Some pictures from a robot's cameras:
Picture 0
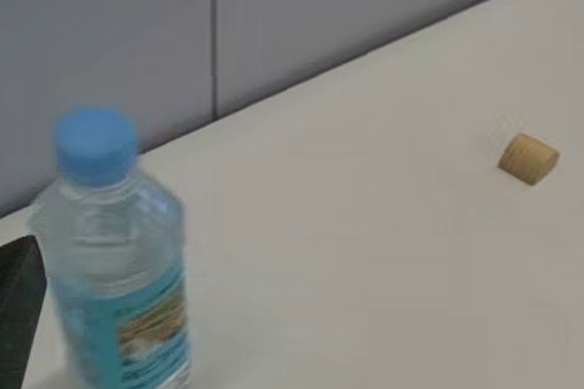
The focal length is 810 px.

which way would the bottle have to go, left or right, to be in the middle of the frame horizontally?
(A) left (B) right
B

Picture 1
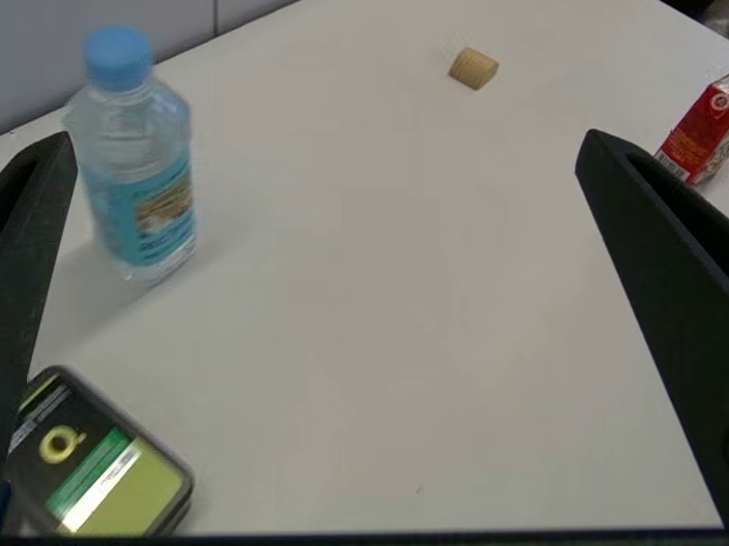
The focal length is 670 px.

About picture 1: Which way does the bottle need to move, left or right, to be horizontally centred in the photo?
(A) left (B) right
B

